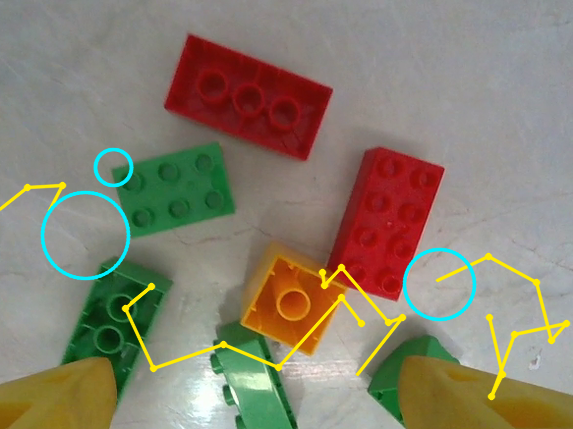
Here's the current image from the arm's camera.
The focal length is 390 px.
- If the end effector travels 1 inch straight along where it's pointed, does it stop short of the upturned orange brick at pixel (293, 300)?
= Yes.
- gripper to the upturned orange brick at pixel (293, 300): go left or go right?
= right
